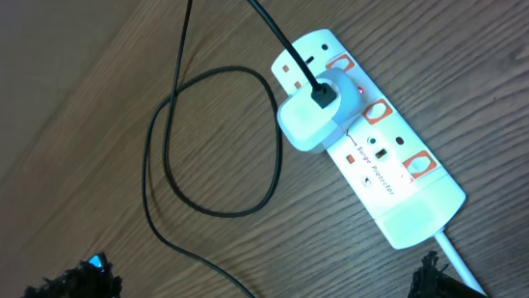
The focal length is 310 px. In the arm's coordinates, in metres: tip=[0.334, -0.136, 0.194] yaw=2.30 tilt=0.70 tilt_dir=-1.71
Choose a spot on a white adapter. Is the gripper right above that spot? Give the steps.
White adapter: pixel (308, 121)
Spot straight below the gripper: (374, 224)
Gap right in the picture ≈ -0.039 m
Gap up in the picture ≈ 0.083 m
Picture right, in the arm's axes = (cos(yaw), sin(yaw)) = (cos(2.30), sin(2.30)) = (-0.666, 0.746)
Picture up, in the arm's axes = (-sin(yaw), cos(yaw)) = (-0.746, -0.666)
Move = gap right × picture right + gap up × picture up = -0.039 × (-0.666, 0.746) + 0.083 × (-0.746, -0.666) = (-0.036, -0.084) m
New position = tip + move = (0.334, -0.136) + (-0.036, -0.084) = (0.298, -0.220) m
Distance to move = √((-0.036)² + (-0.084)²) = 0.091 m
Lined up (within 0.02 m)? 0.091 ≥ 0.02, so no
